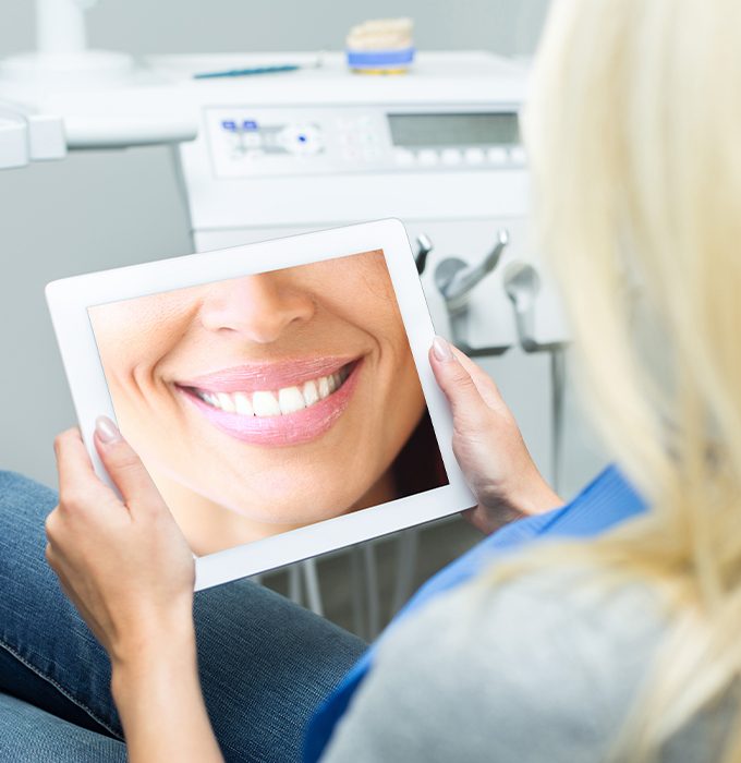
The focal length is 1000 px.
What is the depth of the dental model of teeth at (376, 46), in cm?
122.9
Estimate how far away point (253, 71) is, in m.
1.202
